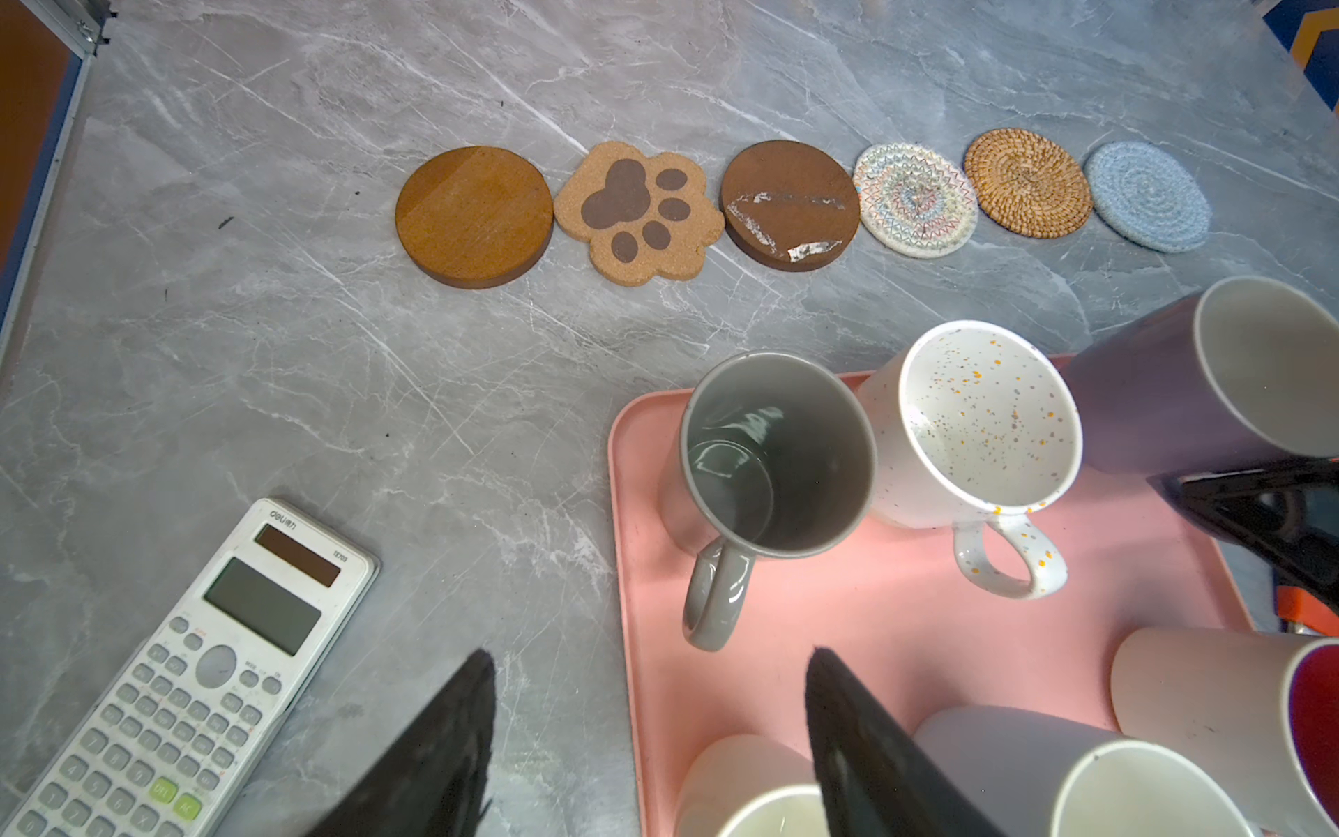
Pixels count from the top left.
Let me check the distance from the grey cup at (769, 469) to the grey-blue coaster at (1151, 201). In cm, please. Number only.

41.6

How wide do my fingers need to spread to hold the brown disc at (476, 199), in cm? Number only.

10.9

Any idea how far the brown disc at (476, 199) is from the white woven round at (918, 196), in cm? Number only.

34.4

